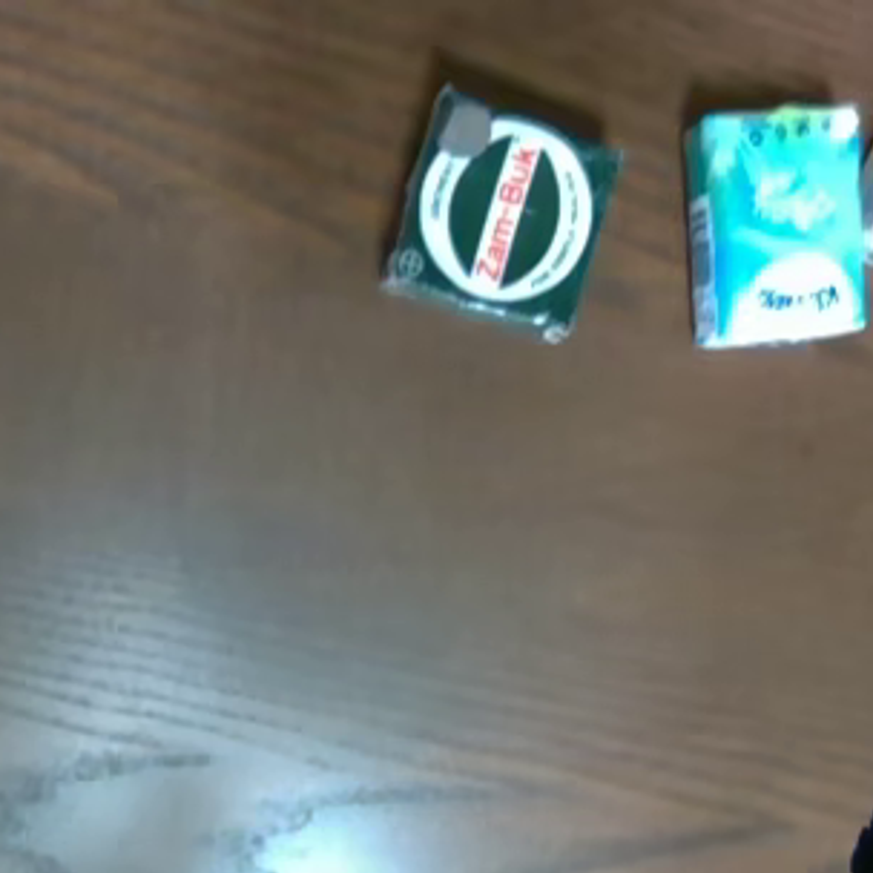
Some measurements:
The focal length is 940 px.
Input: check: width of the teal packet at <773, 159> < 2 cm?
A) Yes
B) No
Output: B) No
